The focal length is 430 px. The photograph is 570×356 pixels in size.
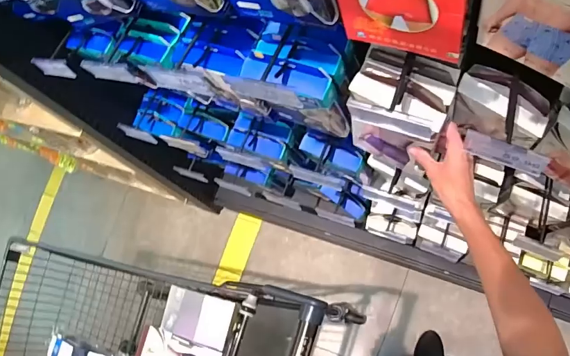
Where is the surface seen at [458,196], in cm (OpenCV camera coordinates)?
(22.1, 1.8, 51.1)

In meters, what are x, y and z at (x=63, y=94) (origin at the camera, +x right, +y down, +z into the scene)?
(-0.588, -0.242, 1.025)

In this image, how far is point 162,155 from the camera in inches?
46.06

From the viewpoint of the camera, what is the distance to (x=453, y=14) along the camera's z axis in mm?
373

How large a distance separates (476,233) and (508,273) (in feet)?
0.21

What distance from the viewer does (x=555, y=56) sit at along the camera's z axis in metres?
0.37

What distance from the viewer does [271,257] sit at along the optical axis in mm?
1560

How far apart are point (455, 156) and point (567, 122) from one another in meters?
0.17

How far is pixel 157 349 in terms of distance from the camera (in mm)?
924

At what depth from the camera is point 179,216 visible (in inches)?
66.61

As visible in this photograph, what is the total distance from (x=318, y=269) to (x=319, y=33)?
3.461ft

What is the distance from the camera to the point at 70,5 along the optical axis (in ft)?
1.84

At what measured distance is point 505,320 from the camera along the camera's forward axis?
406 mm

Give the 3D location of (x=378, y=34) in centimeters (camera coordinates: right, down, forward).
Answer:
(10.6, -16.4, 45.6)

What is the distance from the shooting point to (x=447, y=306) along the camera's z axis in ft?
4.44
